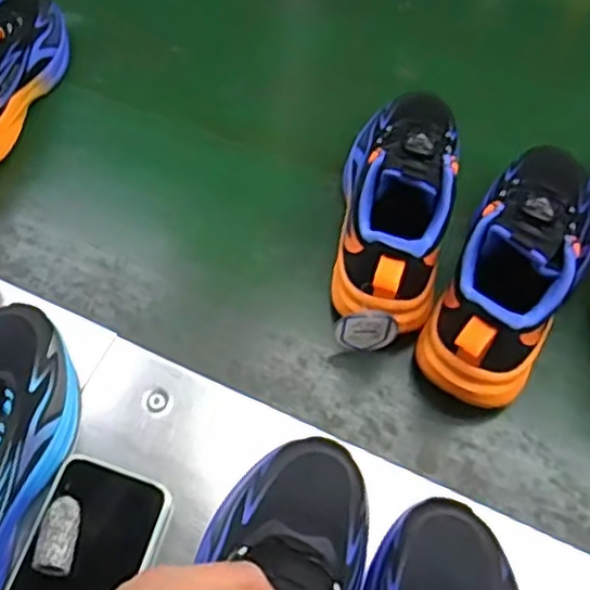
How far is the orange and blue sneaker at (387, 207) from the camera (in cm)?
57.3
